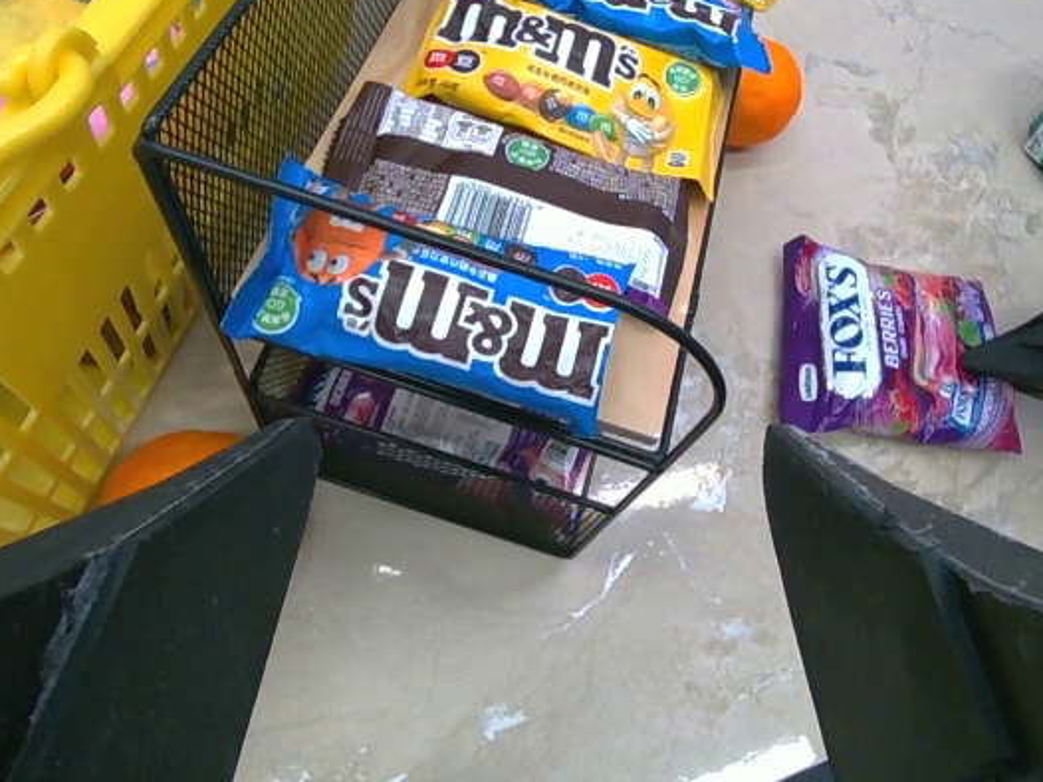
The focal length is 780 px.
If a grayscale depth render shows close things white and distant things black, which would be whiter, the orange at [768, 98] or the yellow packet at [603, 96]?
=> the yellow packet
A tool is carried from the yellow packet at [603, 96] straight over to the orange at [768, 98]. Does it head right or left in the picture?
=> right
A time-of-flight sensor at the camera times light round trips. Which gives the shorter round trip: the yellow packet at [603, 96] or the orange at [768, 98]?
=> the yellow packet
